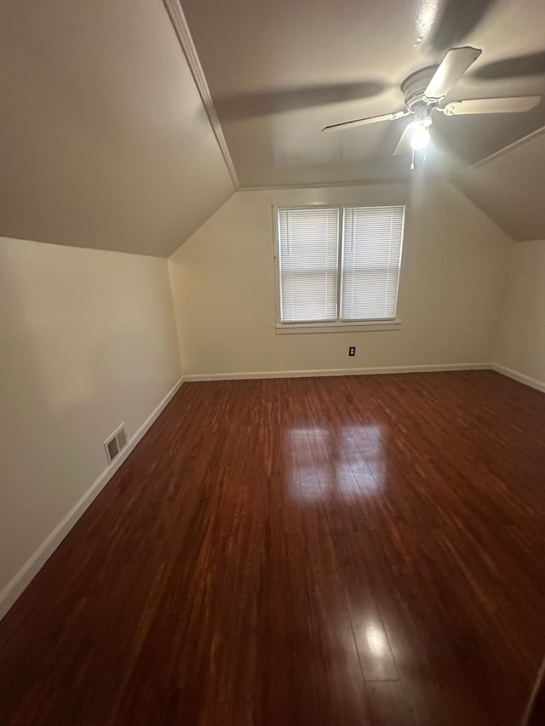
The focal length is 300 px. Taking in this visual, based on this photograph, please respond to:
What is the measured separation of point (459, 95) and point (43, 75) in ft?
7.15

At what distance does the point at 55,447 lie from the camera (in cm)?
169

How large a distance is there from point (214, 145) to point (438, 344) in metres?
3.42

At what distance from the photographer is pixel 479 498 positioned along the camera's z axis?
1894 millimetres

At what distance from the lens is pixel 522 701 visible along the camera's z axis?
1.00 meters

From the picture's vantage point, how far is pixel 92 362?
2.06 meters

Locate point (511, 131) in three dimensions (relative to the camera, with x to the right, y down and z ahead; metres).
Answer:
(1.71, -1.66, 2.16)

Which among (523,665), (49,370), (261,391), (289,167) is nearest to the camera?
(523,665)

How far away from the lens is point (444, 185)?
344 centimetres

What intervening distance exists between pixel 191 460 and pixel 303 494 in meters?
0.95

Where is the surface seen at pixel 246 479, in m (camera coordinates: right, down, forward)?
(-0.18, 0.82, 2.13)

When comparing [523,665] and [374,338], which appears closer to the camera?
[523,665]

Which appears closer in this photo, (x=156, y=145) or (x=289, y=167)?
(x=156, y=145)

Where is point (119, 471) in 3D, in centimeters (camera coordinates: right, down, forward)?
(-116, 83, 230)

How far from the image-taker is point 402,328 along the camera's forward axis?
389 centimetres

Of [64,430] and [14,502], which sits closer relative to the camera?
[14,502]

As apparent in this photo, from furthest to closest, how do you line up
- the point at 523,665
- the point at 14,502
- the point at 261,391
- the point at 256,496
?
the point at 261,391 → the point at 256,496 → the point at 14,502 → the point at 523,665

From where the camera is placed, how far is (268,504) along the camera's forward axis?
1.90m

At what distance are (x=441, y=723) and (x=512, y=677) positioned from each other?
0.33 meters

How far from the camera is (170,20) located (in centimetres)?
111

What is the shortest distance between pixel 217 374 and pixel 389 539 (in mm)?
2896

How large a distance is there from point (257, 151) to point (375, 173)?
4.72 feet

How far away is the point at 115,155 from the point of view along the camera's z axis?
150 centimetres
